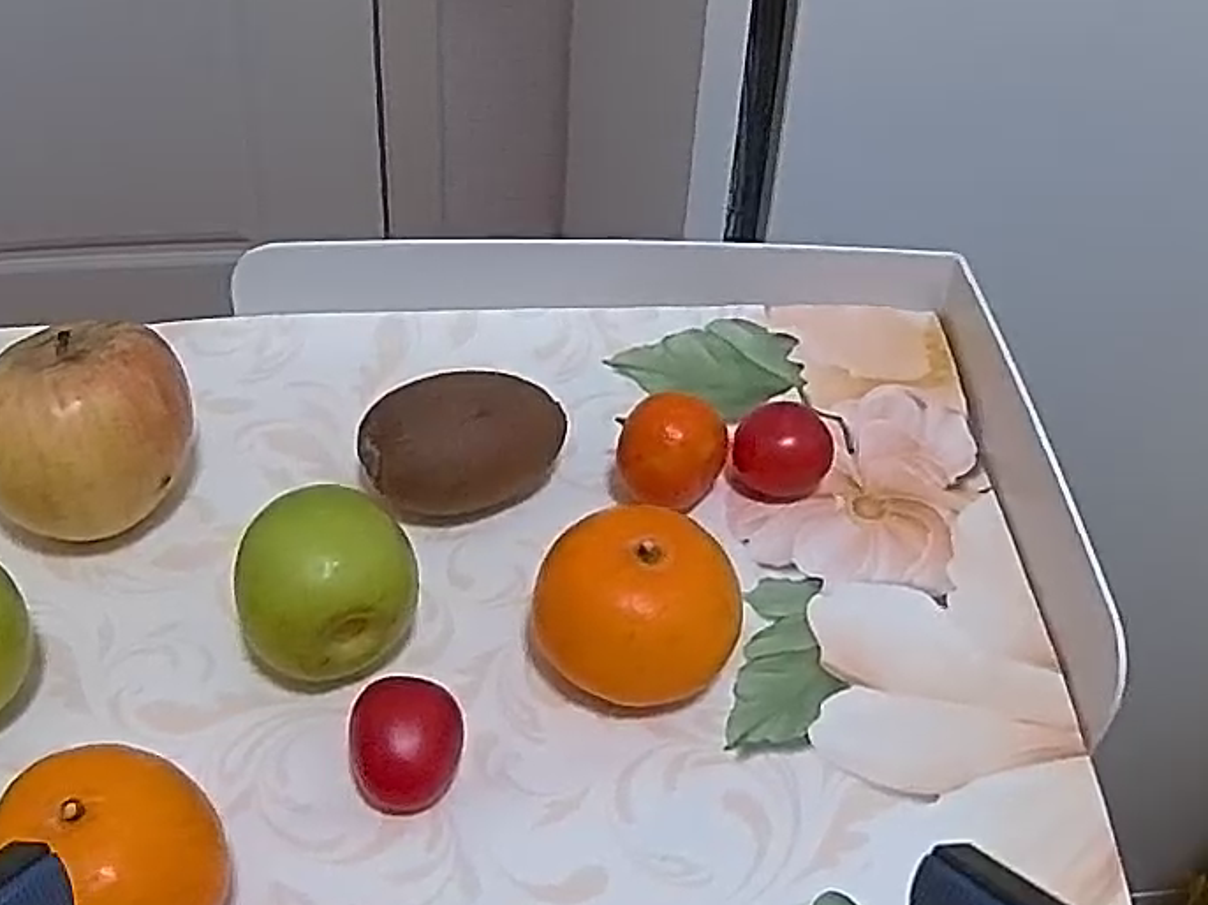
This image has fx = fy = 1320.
Estimate the kiwi at <462, 444>'s real width, not how big it looks in the image.
To fit around the kiwi at <462, 444>, the fingers should spread 4.6 centimeters.
Depth reading at the kiwi at <462, 444>?
The camera is separated from the kiwi at <462, 444> by 40.5 centimeters.
I'm curious how long the kiwi at <462, 444> is.
The estimate for the length of the kiwi at <462, 444> is 6.6 centimeters.
